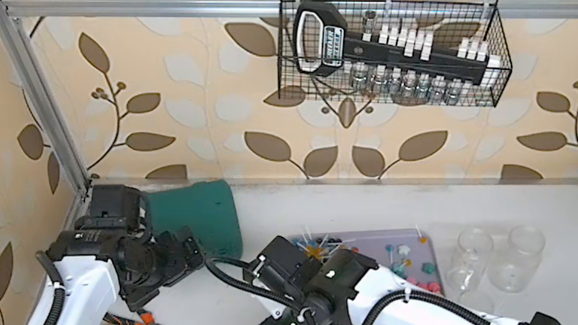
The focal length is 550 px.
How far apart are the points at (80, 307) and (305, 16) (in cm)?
55.6
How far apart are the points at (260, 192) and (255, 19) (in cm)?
37.4
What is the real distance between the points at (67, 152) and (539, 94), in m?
0.98
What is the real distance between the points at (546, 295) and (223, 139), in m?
0.72
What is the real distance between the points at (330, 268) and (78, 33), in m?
0.70
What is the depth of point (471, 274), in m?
1.01
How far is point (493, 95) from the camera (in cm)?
92.0
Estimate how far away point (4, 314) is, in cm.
97.8
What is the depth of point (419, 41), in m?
0.84
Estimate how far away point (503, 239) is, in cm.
98.1
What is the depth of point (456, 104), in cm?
90.5
